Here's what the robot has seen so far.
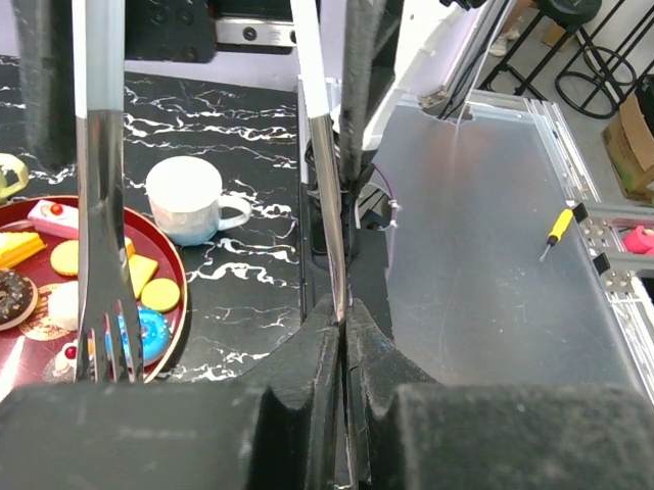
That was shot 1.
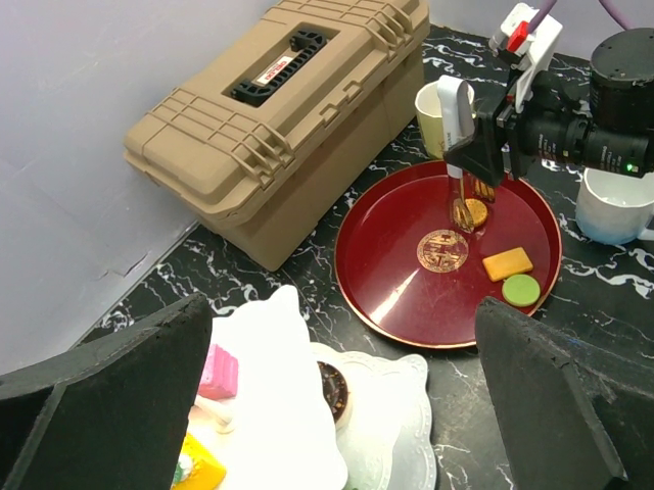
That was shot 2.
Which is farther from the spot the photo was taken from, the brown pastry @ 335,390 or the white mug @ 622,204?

white mug

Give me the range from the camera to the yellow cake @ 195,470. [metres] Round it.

0.26

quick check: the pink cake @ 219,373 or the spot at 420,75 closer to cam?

pink cake @ 219,373

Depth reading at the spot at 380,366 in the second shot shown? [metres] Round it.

0.53

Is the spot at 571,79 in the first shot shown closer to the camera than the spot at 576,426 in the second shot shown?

no

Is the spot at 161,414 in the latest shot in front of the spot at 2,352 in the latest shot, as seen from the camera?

yes

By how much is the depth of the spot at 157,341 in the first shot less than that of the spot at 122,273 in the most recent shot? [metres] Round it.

0.26

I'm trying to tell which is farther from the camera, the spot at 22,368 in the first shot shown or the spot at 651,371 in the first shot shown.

spot at 651,371 in the first shot shown

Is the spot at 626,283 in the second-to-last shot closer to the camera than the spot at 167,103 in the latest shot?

no

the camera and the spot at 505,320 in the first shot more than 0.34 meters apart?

yes

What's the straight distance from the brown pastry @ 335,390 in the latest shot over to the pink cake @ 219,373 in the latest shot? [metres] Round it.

0.13

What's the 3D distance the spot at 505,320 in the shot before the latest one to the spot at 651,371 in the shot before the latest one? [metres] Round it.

0.25

